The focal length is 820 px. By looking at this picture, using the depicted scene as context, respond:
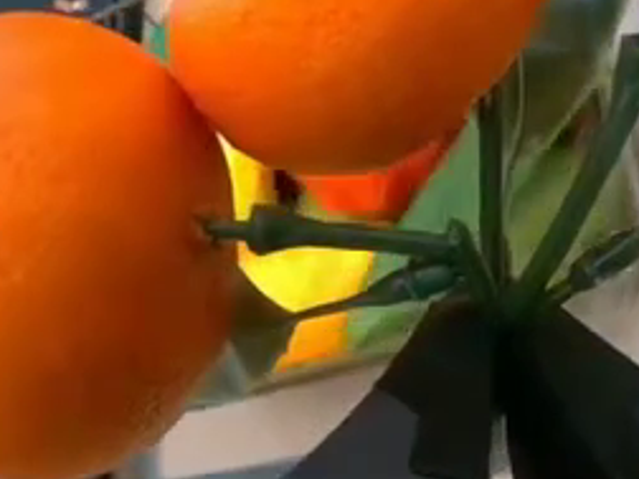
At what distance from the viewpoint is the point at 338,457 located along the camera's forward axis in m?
0.065

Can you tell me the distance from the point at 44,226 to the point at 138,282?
11mm

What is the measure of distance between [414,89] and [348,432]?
0.034m

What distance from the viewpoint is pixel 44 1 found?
2.238 m

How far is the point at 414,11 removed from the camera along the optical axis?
76mm

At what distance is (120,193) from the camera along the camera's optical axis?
0.079 metres

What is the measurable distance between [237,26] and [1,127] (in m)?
0.023

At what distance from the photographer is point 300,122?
0.084 m

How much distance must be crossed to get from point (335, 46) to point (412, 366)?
1.26 inches

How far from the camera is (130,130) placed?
0.265ft

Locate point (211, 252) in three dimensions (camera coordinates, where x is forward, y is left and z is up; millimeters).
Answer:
(91, 11, -1)

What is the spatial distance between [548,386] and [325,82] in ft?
0.118

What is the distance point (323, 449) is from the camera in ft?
0.219

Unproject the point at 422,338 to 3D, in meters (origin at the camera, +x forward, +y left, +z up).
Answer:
(0.088, -0.011, -0.011)

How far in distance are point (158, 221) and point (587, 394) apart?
0.044m

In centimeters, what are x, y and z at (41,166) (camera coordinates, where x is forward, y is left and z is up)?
(7.6, 2.4, 0.7)

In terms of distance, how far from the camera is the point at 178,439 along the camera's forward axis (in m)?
0.492

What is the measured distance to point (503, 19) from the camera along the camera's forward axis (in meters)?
0.080
